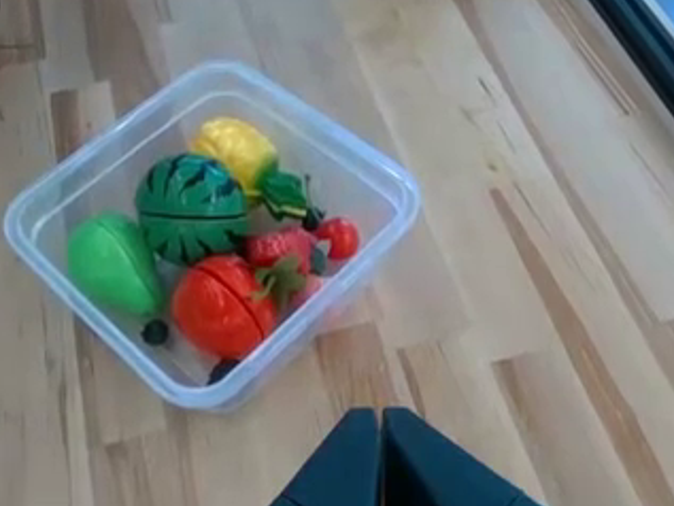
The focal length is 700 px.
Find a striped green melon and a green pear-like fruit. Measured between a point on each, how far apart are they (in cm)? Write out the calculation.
Striped green melon: at (190, 198), depth ≈ 36.6 cm
Green pear-like fruit: at (109, 254), depth ≈ 37.5 cm
Gap across the image ≈ 5.3 cm
Depth gap = 37.5 - 36.6 = 0.9 cm
Distance = sqrt(gap across the image^2 + depth gap^2) = sqrt(5.3^2 + 0.9^2) = 5.4 cm
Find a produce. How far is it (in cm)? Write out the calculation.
Position in the image: (228, 139)
Edge pixels: (204, 122), (316, 223)
Size in the image = sqrt((316 - 204)^2 + (223 - 122)^2) = 151 px
Real size ≈ 8.7 cm
Distance from the camera = focal length * real size / size in the image = 700 * 8.7 / 151 = 40.3 cm
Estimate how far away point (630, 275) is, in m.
0.405
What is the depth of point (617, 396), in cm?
37.2
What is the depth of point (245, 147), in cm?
38.7
